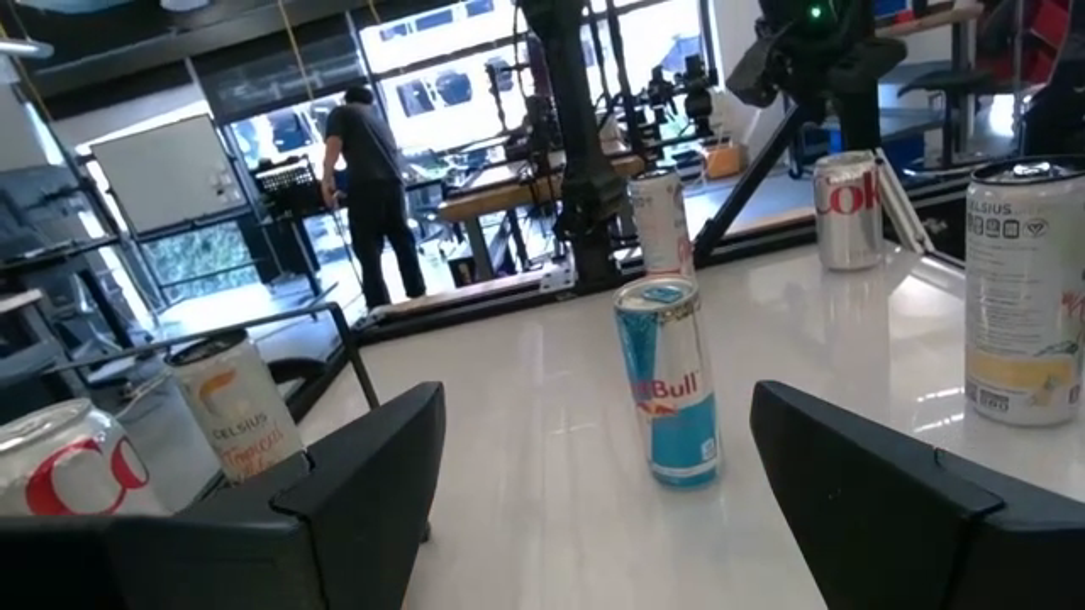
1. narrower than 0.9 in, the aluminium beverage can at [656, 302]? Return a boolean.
False
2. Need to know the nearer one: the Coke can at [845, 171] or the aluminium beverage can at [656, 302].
aluminium beverage can
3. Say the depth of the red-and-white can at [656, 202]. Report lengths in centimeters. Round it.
61
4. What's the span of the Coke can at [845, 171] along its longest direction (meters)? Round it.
0.13
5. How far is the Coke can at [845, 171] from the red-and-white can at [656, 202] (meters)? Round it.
0.21
